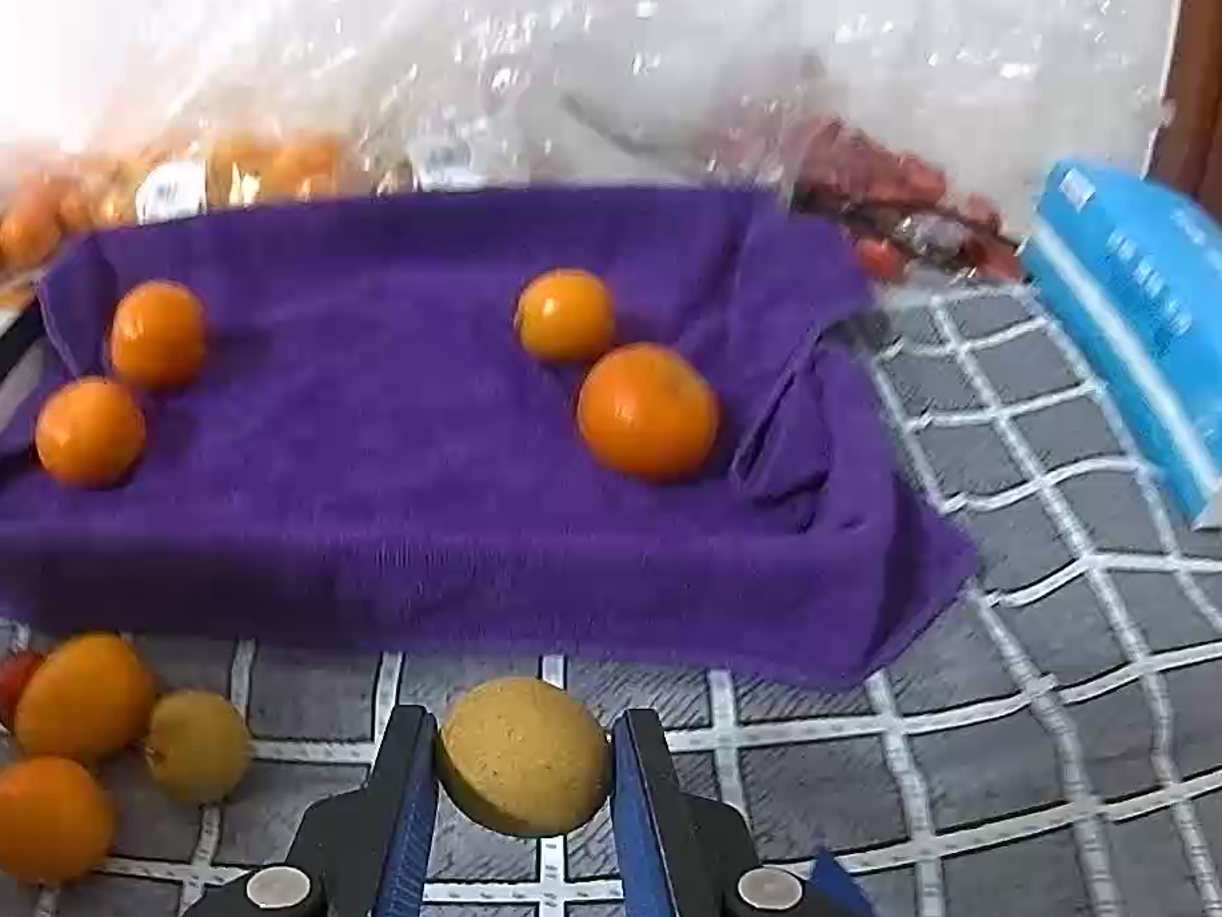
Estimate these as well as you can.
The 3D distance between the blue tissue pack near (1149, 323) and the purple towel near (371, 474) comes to 28 cm.
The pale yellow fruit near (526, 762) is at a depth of 11 cm.
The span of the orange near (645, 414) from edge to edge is 4 cm.
